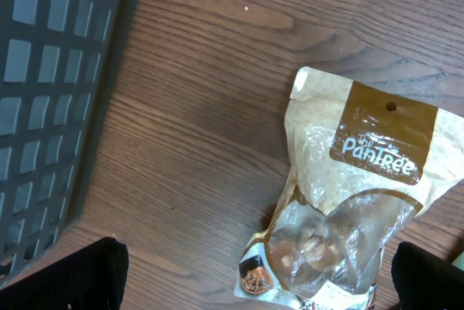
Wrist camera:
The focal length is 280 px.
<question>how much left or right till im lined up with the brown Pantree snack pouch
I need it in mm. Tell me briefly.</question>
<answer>Close to 96 mm right.</answer>
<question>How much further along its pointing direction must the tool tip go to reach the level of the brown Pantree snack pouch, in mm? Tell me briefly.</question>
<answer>I'd say 122 mm.</answer>
